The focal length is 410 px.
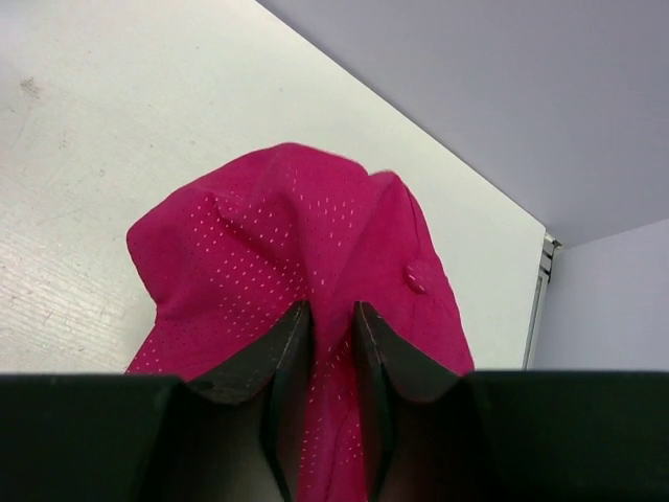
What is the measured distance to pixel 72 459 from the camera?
0.097 ft

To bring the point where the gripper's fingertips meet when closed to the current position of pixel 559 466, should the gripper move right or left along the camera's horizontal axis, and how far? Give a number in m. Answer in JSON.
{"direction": "right", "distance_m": 0.019}

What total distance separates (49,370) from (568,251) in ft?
2.239

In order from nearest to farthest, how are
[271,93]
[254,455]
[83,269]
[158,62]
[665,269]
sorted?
[254,455], [83,269], [158,62], [271,93], [665,269]

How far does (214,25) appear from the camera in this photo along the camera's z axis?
462 millimetres

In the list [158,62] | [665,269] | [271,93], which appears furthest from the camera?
[665,269]

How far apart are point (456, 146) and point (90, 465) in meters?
0.599

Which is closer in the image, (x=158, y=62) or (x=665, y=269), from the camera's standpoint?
(x=158, y=62)

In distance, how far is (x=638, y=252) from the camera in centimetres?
54.5

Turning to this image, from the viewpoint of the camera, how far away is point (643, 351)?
47.4cm

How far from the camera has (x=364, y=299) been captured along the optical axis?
151mm

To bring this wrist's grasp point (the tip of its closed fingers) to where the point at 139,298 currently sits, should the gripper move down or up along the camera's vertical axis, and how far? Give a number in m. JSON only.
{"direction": "down", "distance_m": 0.023}

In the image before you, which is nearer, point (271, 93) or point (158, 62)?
point (158, 62)

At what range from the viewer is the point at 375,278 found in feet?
0.520

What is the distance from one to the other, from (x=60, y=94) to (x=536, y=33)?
46.3 centimetres

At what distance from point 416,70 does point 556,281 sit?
38.6cm

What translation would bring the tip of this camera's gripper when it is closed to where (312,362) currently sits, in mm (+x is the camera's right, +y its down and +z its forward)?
(-4, 18, -13)

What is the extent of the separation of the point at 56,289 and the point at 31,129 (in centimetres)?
14.2

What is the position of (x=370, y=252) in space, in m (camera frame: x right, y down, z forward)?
(0.015, 0.001, 0.159)

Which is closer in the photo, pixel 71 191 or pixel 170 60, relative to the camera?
pixel 71 191

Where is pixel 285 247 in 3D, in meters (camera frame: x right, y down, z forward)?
(-0.017, -0.001, 0.149)

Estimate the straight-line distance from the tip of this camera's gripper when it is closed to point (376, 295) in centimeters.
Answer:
2.1

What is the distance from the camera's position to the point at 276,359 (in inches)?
3.44

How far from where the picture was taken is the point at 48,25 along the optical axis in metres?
0.380

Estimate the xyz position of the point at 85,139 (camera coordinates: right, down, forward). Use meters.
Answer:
(-0.223, -0.099, 0.367)

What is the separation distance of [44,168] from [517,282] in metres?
0.563

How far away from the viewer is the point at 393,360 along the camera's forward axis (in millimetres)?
86
